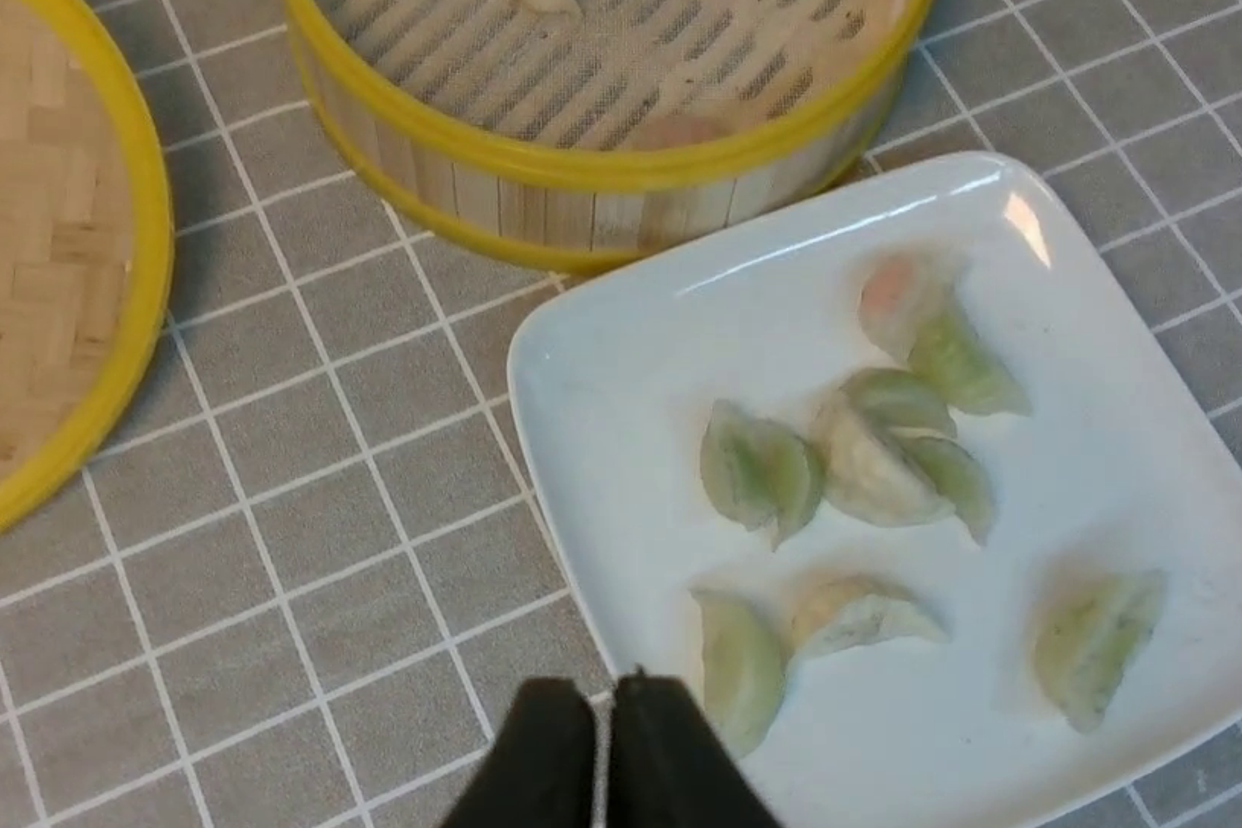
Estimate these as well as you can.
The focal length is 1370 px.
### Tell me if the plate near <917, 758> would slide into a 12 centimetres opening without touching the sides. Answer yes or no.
No

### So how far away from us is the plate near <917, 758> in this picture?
45.7 centimetres

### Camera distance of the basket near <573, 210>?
49.6 centimetres

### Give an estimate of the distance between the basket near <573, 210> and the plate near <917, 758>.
22.4 centimetres

